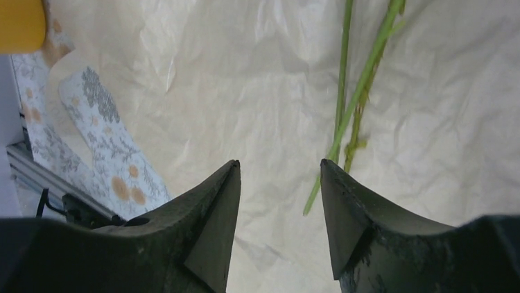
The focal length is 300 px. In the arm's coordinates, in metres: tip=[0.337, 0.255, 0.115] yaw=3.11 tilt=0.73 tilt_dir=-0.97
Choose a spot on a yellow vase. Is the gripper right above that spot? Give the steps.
Yellow vase: at (14, 10)
Spot straight below the gripper: (343, 117)
Error right in the image ≈ -0.413 m
Error up in the image ≈ 0.095 m
Image right, in the arm's axes = (cos(yaw), sin(yaw)) = (cos(3.11), sin(3.11)) = (-1.000, 0.032)
Image up, in the arm's axes = (-sin(yaw), cos(yaw)) = (-0.032, -1.000)
Move = error right · image right + error up · image up = -0.413 · (-1.000, 0.032) + 0.095 · (-0.032, -1.000) = (0.410, -0.108) m
Target = tip + move = (0.337, 0.255) + (0.410, -0.108) = (0.747, 0.147) m
Length of the move = √(0.410² + (-0.108)²) = 0.424 m
Lined up (within 0.02 m)? 0.424 ≥ 0.02, so no
